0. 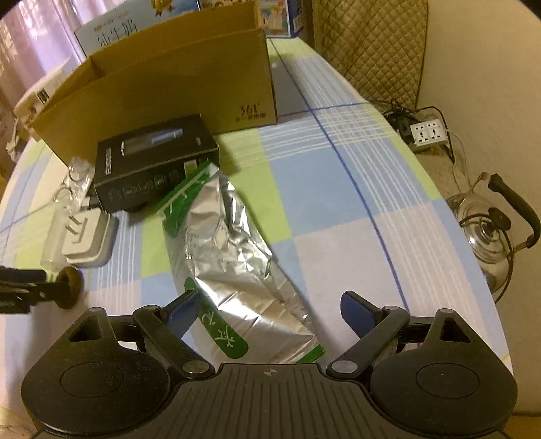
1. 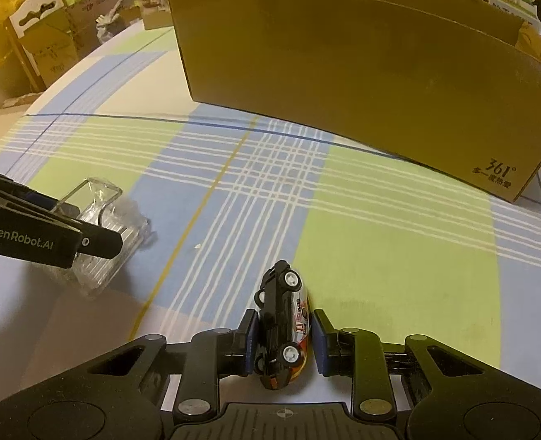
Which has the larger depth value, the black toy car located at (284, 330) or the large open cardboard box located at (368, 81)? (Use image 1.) large open cardboard box
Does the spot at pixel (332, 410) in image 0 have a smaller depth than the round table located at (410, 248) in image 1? yep
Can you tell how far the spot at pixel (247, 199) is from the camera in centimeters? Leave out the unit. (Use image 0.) 24.4
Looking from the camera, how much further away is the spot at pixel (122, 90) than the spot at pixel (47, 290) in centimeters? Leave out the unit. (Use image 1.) 16.9
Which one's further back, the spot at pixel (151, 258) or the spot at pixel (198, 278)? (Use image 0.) spot at pixel (151, 258)
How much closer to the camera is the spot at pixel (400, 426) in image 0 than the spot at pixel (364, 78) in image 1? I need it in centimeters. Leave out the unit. 17.1
